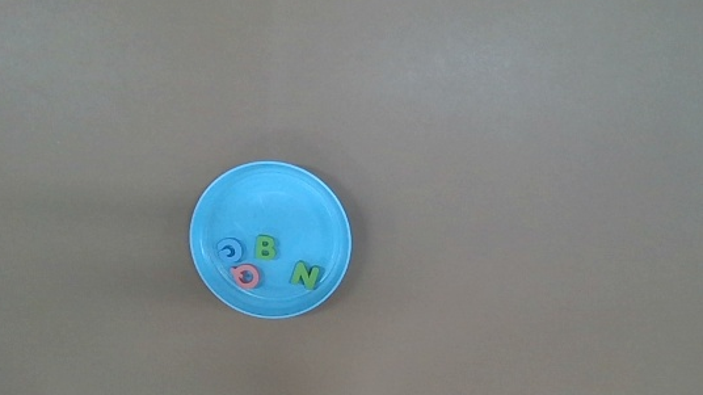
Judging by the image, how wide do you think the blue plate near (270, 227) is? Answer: Just about 197 millimeters.
